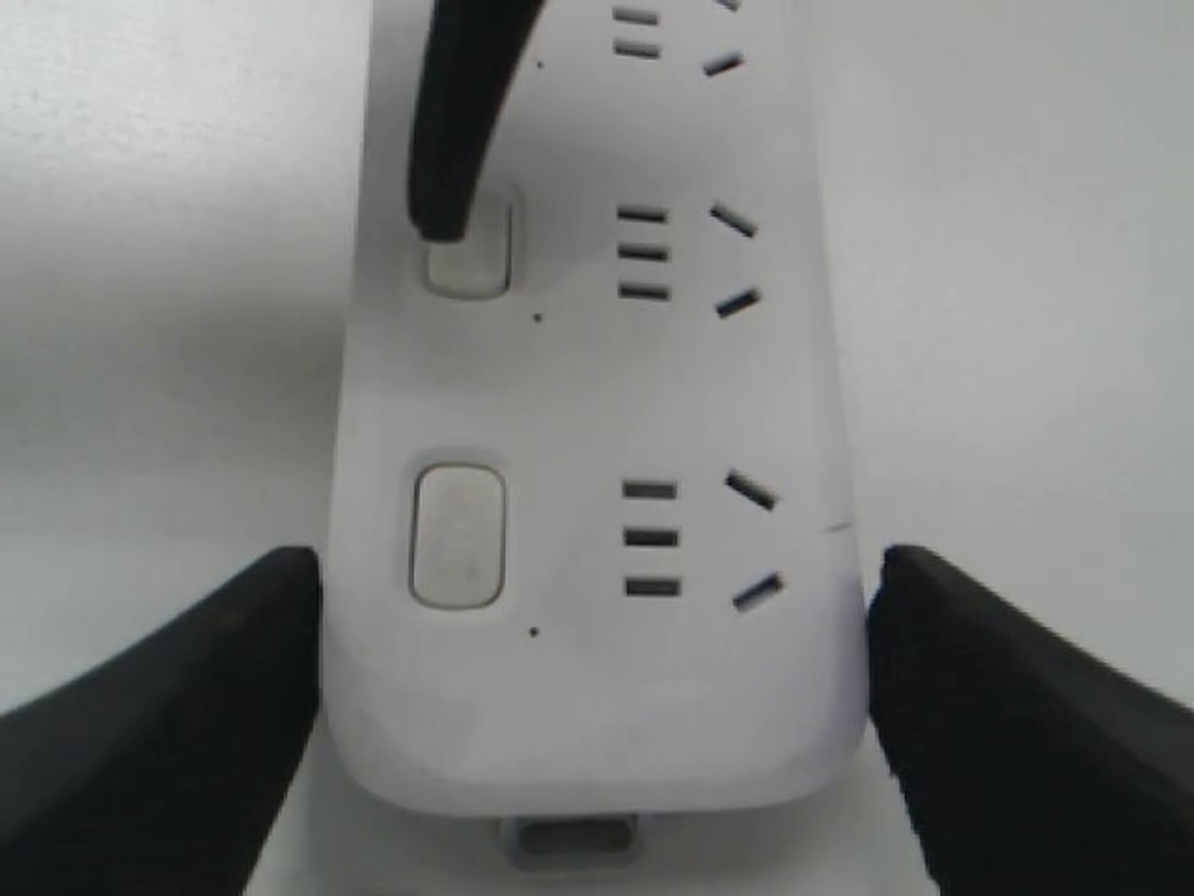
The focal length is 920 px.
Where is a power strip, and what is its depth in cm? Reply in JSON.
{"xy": [661, 661], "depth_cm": 11.7}
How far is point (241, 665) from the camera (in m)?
0.095
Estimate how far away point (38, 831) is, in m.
0.060
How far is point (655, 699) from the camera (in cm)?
11.6
